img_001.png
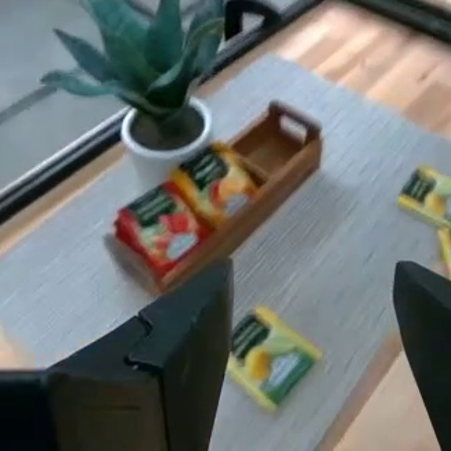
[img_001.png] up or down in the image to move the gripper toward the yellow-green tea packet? Down
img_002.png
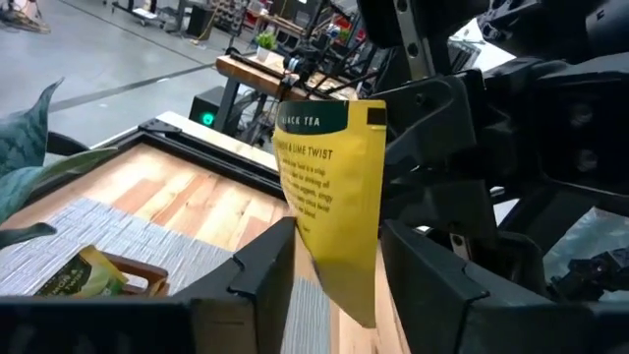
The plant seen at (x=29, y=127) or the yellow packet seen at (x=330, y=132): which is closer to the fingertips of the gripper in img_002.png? The yellow packet
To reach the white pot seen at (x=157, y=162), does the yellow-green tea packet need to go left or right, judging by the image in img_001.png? Left
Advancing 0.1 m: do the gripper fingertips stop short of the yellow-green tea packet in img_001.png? Yes
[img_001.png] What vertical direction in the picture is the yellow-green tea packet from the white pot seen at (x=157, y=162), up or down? Down
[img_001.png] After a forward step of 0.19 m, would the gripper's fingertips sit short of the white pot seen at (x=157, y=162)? Yes
